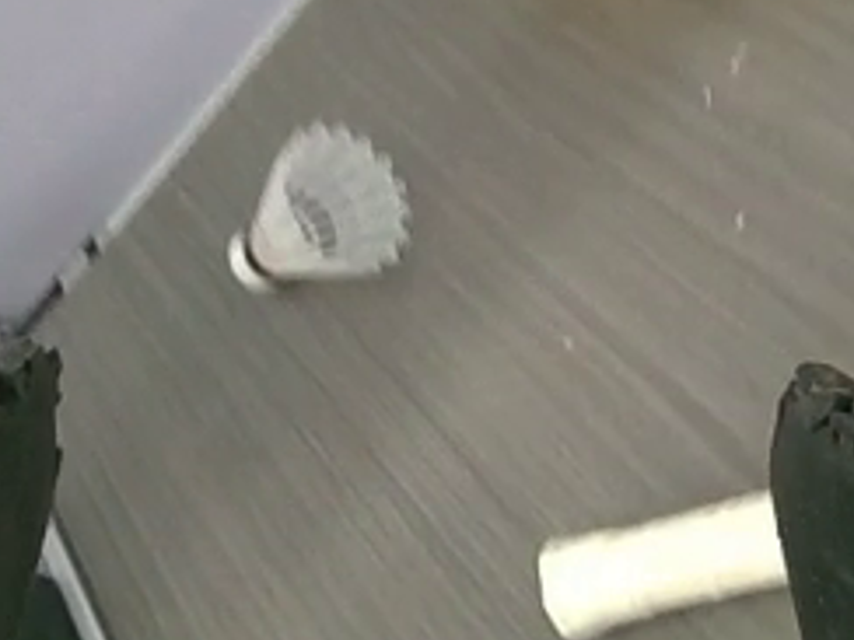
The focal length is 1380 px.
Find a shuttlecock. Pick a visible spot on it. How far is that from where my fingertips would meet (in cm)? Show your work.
Where the fingertips would meet: at (406, 388), depth ≈ 14.9 cm
Shuttlecock: at (330, 215), depth ≈ 54.4 cm
Ahead = object depth - fingertip depth = 54.4 - 14.9 = 39.5 cm
Right of the fingertips ≈ -3.7 cm
Down from the fingertips ≈ -2.1 cm
Distance = √(ahead² + right² + down²) = √(39.5² + (-3.7)² + (-2.1)²) = 39.7 cm
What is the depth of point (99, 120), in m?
0.75
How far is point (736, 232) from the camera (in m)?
0.46
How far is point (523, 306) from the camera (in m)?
0.50
